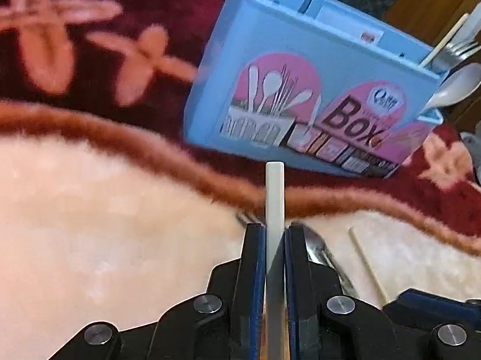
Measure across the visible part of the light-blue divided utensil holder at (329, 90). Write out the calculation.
True size ≈ 12.4 cm
Opposite edges: (294, 167), (351, 7)
Size in pixels = √((351 − 294)² + (167 − 7)²) = 170 px
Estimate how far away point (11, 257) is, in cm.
12.0
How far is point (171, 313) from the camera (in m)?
0.074
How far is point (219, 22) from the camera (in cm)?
21.6
